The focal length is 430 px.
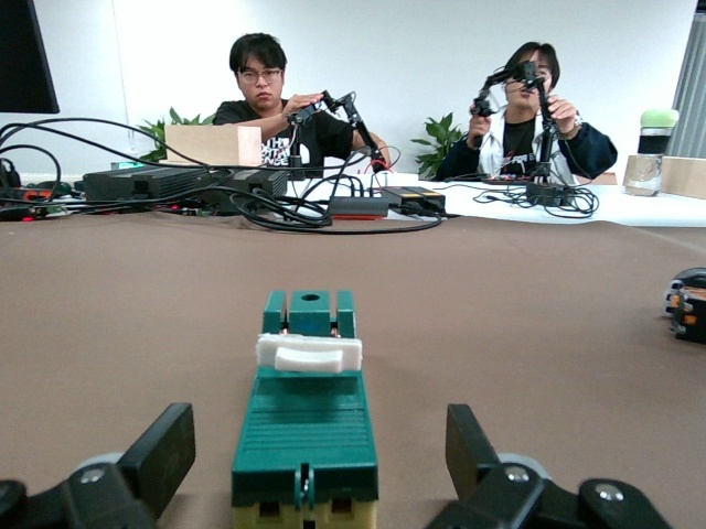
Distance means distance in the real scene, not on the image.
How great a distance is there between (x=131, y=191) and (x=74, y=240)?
212 mm

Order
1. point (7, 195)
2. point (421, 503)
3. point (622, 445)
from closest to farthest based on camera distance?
point (421, 503), point (622, 445), point (7, 195)

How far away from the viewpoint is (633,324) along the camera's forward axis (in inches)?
11.74

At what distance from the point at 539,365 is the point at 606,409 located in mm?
44

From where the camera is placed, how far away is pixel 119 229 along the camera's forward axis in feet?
1.769

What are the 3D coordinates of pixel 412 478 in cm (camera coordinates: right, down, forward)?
(2.1, 7.9, 16.0)

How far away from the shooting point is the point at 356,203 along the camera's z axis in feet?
2.185

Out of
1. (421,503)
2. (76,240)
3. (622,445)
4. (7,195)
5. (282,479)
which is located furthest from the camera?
(7,195)

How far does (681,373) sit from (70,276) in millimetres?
454

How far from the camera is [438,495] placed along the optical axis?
0.500ft

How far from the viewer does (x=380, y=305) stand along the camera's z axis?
12.70 inches

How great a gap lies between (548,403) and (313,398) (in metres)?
0.123

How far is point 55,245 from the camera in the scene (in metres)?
0.465

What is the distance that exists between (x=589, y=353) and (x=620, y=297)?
12.5cm

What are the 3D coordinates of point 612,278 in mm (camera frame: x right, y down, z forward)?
(242, 8, 400)

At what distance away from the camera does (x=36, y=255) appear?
428 mm

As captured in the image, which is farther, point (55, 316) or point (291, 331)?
point (55, 316)

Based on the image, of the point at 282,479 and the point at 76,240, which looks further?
the point at 76,240

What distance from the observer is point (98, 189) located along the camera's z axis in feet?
2.200

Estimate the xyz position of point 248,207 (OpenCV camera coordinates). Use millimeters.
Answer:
(-156, -90, 620)

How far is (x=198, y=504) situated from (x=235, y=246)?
356mm

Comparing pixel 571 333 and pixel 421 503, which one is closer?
pixel 421 503

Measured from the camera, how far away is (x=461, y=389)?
218 mm
